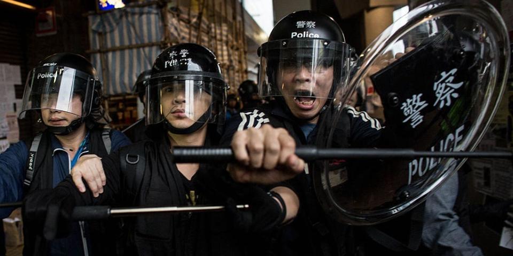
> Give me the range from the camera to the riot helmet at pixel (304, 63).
Depth: 131.1 centimetres.
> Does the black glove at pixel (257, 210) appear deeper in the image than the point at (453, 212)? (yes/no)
no
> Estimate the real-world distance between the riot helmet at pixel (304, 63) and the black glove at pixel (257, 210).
I get 54.8 centimetres.
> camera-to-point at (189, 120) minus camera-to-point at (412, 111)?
It's 34.4 centimetres farther away.
